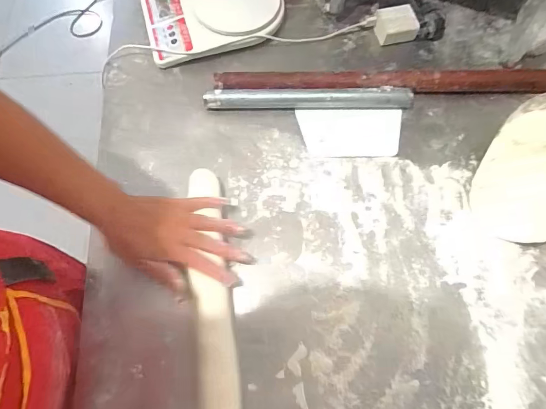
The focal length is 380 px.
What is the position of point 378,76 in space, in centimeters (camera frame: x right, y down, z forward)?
(14.9, -18.3, 55.4)

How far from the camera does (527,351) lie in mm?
446

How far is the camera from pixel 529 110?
0.52 meters

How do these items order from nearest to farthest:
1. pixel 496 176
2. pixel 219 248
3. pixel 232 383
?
pixel 232 383 < pixel 219 248 < pixel 496 176

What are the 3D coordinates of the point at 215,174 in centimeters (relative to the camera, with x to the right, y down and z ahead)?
(-8.0, -4.1, 51.8)

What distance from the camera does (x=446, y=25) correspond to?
0.63 m

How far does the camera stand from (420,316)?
0.46 meters

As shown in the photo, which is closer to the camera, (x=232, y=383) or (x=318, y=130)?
(x=232, y=383)

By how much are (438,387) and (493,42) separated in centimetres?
51.6

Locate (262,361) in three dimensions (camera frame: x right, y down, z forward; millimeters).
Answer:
(-13, 182, 441)

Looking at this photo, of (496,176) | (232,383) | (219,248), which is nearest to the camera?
(232,383)

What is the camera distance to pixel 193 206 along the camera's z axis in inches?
17.75

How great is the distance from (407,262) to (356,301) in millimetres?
83

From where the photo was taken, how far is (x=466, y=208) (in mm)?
510

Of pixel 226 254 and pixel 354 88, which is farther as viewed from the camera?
pixel 354 88

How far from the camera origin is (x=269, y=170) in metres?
0.53

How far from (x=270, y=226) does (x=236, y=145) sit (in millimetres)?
131

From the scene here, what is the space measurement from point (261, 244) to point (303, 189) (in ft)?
0.31

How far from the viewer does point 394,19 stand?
58.7cm

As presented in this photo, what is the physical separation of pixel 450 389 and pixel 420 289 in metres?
0.11

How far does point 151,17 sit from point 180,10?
4.7cm

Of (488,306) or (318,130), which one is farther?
(318,130)

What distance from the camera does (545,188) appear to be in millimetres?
493
